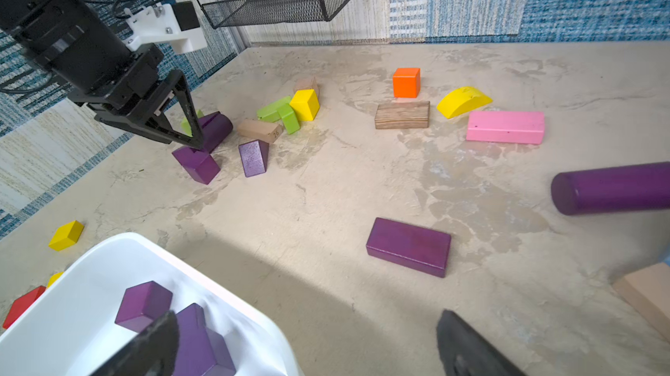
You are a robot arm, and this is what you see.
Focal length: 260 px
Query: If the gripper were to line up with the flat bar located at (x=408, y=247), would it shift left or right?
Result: right
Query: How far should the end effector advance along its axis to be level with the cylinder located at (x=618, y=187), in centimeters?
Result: 9.4 centimeters
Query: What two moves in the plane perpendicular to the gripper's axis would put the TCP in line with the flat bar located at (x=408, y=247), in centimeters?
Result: 7.6 centimeters right / 4.6 centimeters down
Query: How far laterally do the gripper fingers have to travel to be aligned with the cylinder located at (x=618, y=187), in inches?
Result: 8.1 inches right
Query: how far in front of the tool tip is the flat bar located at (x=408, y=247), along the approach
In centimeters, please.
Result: 9.9 centimeters
